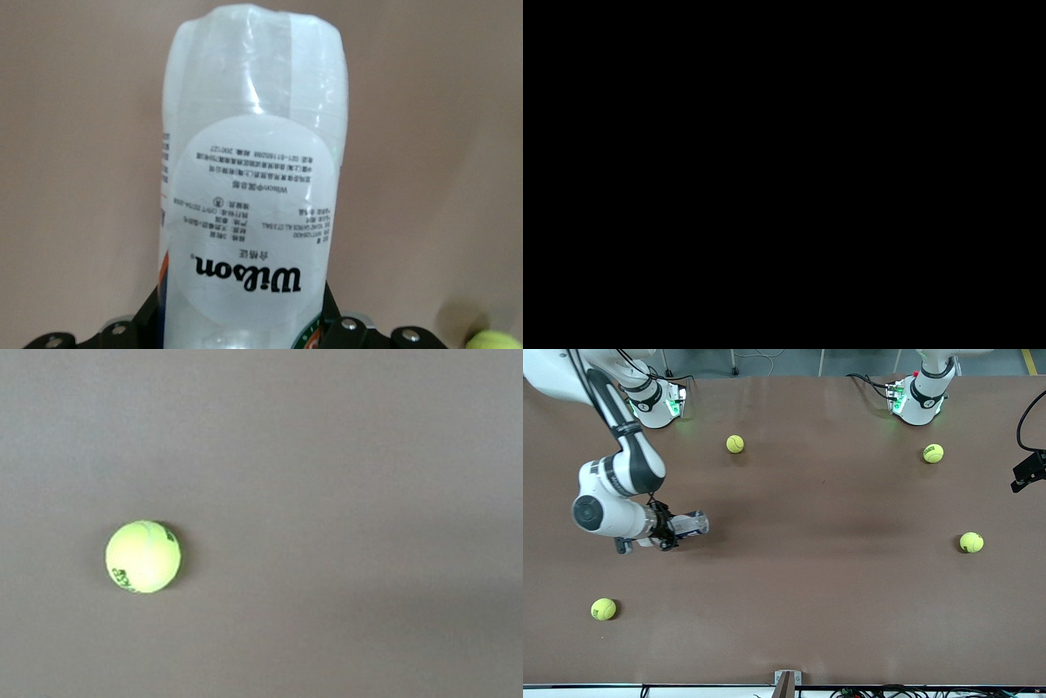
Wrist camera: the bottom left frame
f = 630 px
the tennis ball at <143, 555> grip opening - 7 cm
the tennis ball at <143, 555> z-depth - 57 cm
